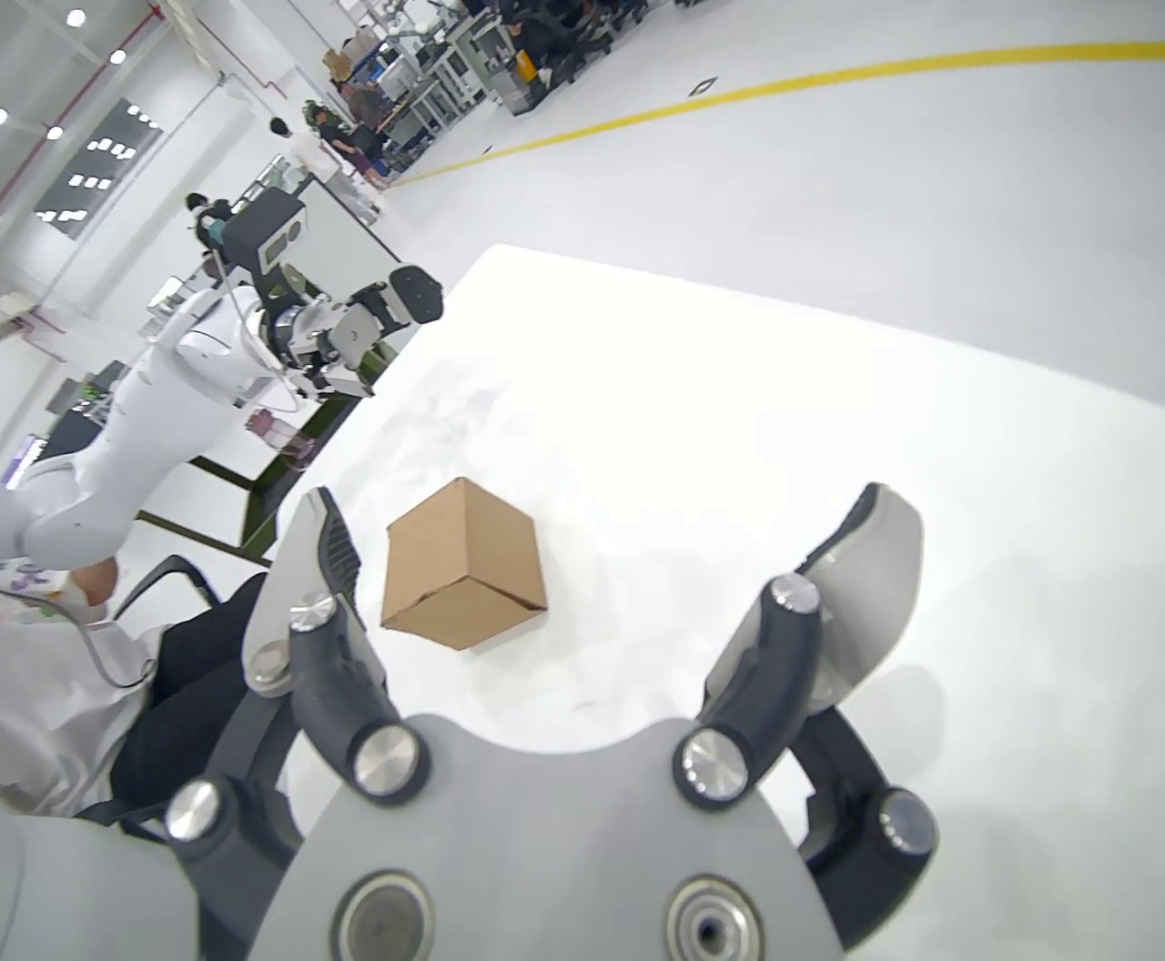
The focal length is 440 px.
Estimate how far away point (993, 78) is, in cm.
110.4
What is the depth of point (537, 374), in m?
0.459
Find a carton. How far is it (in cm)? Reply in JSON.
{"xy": [463, 564], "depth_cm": 26.6}
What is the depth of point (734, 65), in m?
2.004
